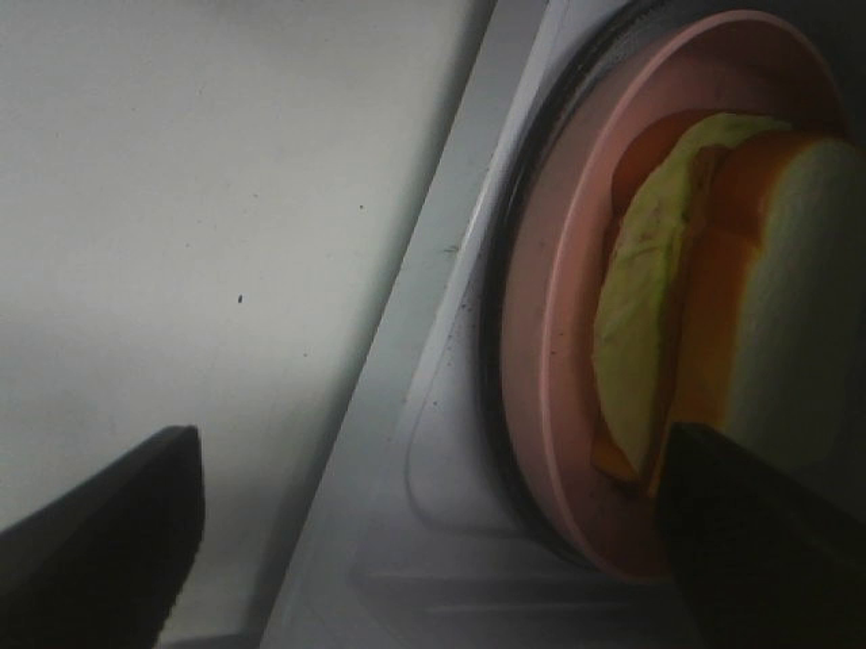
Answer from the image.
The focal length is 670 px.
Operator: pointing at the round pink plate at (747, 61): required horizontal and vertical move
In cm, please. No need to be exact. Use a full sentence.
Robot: For a straight-on approach to the round pink plate, shift the end effector 12 cm right and 6 cm up.
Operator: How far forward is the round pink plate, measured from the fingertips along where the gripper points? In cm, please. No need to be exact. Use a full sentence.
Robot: Along where the gripper points, the separation between its tips and the round pink plate is 16 cm.
